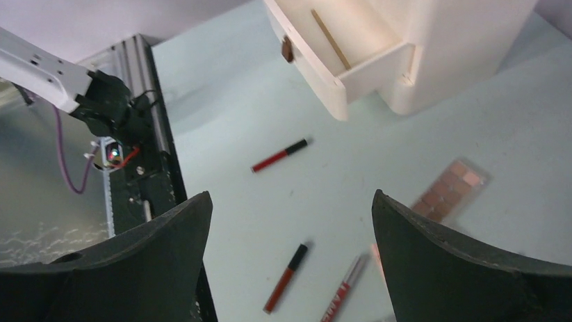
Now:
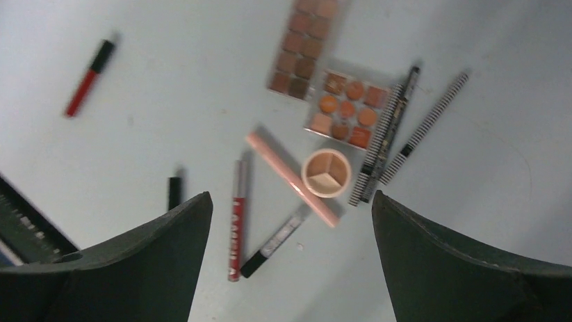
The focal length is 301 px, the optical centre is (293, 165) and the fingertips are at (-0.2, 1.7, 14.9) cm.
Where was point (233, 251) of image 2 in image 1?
out of view
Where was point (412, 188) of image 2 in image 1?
out of view
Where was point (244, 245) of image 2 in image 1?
out of view
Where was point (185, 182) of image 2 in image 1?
[309, 253]
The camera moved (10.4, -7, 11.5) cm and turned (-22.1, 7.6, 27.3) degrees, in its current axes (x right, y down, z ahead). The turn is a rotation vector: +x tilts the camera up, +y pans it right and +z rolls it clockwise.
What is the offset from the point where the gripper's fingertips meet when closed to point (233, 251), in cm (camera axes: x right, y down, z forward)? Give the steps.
Match in image 1: out of view, so can't triangulate
Depth by eye ~ 32.4 cm
Right of the camera = (x - centre x) * depth / focal length = (233 - 293) * 32.4 / 301 = -6.5 cm
Down from the camera = (y - centre y) * depth / focal length = (251 - 165) * 32.4 / 301 = 9.3 cm
Offset = (right, down, depth) - fingertips = (-6.5, 9.3, 32.4) - (-0.2, 1.7, 14.9) = (-6.3, 7.6, 17.5) cm
Would closing now pinch that exact spot? no
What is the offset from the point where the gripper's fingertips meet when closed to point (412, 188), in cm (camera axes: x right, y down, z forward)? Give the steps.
Match in image 1: out of view, so can't triangulate
Depth by eye ~ 30.0 cm
Right of the camera = (x - centre x) * depth / focal length = (412 - 293) * 30.0 / 301 = 11.9 cm
Down from the camera = (y - centre y) * depth / focal length = (188 - 165) * 30.0 / 301 = 2.3 cm
Offset = (right, down, depth) - fingertips = (11.9, 2.3, 30.0) - (-0.2, 1.7, 14.9) = (12.1, 0.6, 15.1) cm
Would closing now pinch that exact spot? no
